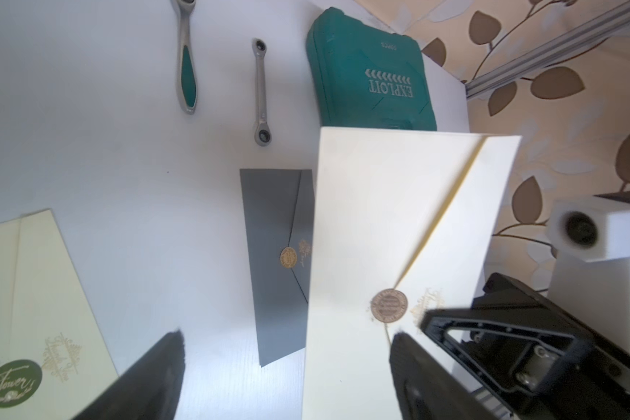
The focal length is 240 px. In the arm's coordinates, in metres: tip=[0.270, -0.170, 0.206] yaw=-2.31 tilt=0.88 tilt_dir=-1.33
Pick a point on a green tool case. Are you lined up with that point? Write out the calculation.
Green tool case: at (363, 65)
Where the gripper would land if lowered vertically: (185, 297)
Offset right in the image ~ 0.211 m
Offset up in the image ~ 0.305 m
Image right, in the arm's axes = (cos(yaw), sin(yaw)) = (cos(-2.31), sin(-2.31)) = (-0.674, -0.739)
Image up, in the arm's axes = (-sin(yaw), cos(yaw)) = (0.739, -0.674)
Move = offset right * image right + offset up * image up = 0.211 * (-0.674, -0.739) + 0.305 * (0.739, -0.674) = (0.083, -0.361) m
Target = tip + move = (0.270, -0.170) + (0.083, -0.361) = (0.353, -0.531) m
Distance to move = sqrt(0.083**2 + (-0.361)**2) = 0.370 m
Lined up (within 0.02 m)? 0.370 >= 0.02, so no
